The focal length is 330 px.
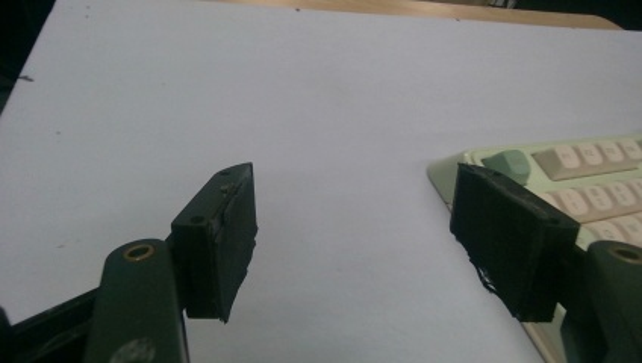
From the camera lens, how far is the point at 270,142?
0.191 meters

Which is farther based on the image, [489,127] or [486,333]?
[489,127]

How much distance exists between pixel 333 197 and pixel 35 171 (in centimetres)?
14.0

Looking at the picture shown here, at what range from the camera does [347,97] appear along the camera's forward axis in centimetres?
24.0

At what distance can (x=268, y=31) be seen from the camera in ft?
0.933

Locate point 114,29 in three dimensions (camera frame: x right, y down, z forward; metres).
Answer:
(-0.150, -0.111, 0.238)

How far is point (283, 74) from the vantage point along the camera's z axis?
0.242m

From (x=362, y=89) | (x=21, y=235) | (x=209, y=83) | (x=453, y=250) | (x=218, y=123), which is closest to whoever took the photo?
(x=21, y=235)

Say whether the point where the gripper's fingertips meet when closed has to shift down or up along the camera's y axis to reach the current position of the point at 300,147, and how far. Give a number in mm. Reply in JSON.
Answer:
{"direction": "up", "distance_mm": 26}

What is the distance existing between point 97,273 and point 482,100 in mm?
287

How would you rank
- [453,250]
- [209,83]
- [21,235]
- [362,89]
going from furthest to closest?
[362,89] > [209,83] > [453,250] > [21,235]

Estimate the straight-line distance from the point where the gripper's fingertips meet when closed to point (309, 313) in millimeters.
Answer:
52

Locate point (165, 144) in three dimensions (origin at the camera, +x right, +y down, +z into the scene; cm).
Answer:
(-8.2, -2.0, 17.4)

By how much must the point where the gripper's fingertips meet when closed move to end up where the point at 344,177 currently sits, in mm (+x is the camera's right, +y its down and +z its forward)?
(4, -9, 73)

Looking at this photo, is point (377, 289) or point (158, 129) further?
point (158, 129)

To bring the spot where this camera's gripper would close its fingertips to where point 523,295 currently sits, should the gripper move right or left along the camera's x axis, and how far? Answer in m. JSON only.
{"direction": "right", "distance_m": 0.035}

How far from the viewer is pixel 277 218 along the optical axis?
6.21 inches

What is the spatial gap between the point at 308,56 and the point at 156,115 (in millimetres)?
132

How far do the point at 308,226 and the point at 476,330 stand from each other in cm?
8.7

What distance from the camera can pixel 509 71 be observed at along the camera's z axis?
1.057ft

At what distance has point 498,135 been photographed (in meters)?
0.245

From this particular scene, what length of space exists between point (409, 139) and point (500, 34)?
10.56 inches

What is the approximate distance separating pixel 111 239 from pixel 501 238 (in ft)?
0.465

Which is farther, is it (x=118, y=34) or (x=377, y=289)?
(x=118, y=34)

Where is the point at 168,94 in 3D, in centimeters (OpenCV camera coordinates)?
(-9.3, -5.4, 20.2)

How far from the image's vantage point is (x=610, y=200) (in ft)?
0.543

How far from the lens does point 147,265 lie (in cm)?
6.1
